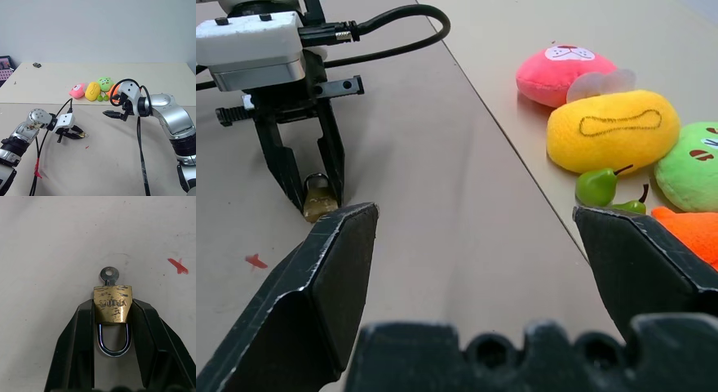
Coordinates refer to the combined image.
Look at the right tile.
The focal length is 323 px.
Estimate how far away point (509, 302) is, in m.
0.202
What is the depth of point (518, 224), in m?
0.235
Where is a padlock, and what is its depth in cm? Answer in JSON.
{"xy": [319, 201], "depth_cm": 21.8}
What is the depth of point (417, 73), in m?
0.322
